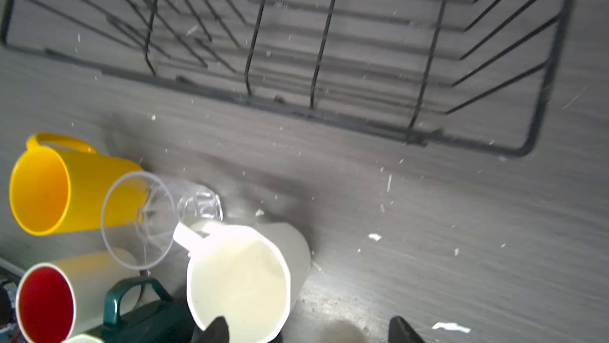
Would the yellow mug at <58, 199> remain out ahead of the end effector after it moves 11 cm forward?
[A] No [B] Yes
B
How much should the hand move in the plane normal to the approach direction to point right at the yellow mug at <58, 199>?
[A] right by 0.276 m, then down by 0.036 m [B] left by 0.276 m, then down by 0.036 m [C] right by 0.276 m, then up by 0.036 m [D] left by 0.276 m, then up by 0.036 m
B
